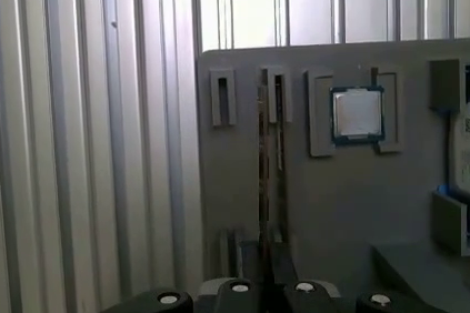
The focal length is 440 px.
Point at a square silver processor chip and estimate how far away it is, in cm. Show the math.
Pixel: (357, 108)
Edge pixels: (357, 88), (357, 141)
Size in pixels = 141 - 88 = 53 px
True size ≈ 3.5 cm
Depth = focal length × true size / size in pixels = 440 × 3.5 / 53 = 29.1 cm
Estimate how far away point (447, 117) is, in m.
0.30
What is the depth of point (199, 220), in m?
0.31
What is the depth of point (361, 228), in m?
0.30
